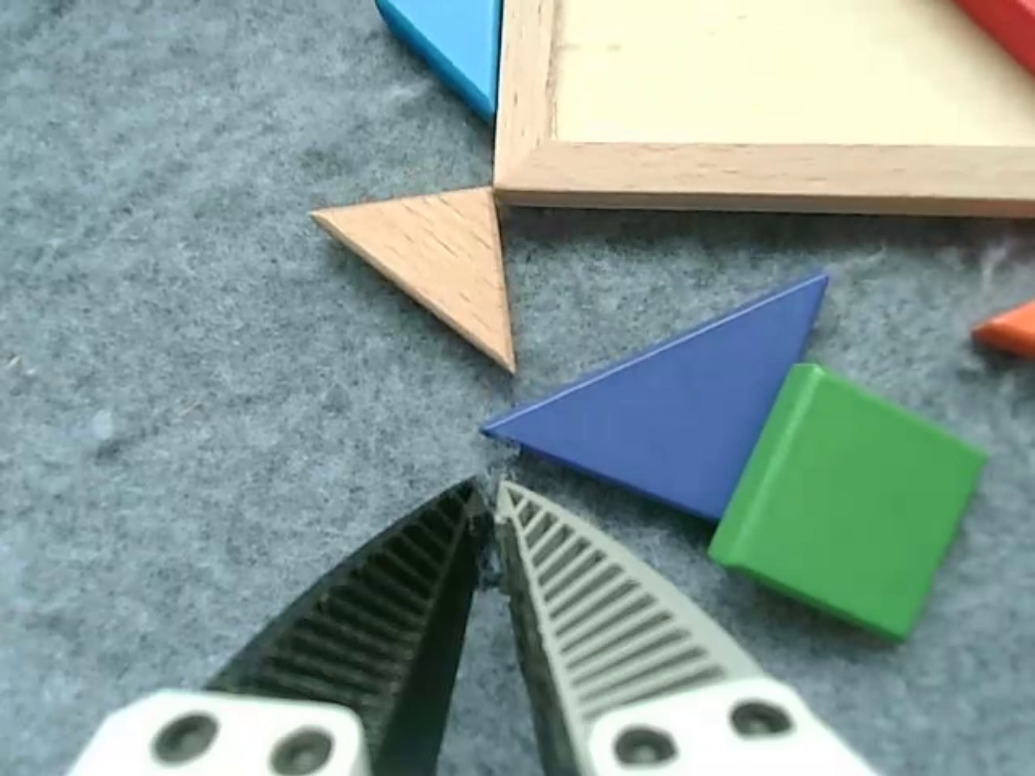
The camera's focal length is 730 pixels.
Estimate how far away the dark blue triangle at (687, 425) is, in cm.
12.5
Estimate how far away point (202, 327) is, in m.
0.144
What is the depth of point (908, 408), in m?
0.131
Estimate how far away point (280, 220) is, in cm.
14.4
